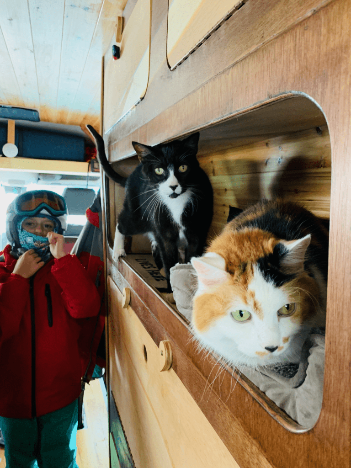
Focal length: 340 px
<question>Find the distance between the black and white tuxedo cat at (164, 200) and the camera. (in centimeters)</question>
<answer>81.7</answer>
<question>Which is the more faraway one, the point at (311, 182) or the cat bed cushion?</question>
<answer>point at (311, 182)</answer>
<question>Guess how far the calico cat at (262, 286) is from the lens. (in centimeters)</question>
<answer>43.2</answer>
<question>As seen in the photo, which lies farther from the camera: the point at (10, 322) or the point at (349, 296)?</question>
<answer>point at (10, 322)</answer>
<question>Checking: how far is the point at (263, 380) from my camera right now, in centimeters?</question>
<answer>44.9</answer>
